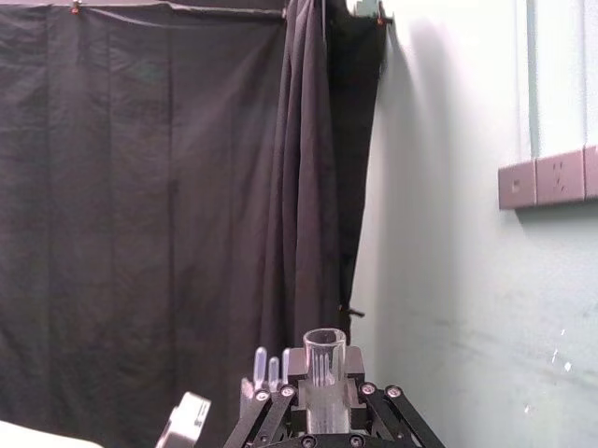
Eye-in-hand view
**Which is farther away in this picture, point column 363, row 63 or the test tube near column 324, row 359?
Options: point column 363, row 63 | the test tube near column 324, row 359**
point column 363, row 63

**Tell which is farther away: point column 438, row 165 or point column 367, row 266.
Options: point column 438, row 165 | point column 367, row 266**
point column 367, row 266

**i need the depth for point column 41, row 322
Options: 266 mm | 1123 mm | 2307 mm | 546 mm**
1123 mm

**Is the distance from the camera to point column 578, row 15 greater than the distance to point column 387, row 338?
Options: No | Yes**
No

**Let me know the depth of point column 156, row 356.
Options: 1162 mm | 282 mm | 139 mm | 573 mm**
1162 mm

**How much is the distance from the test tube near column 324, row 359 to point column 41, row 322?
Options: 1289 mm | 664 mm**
1289 mm

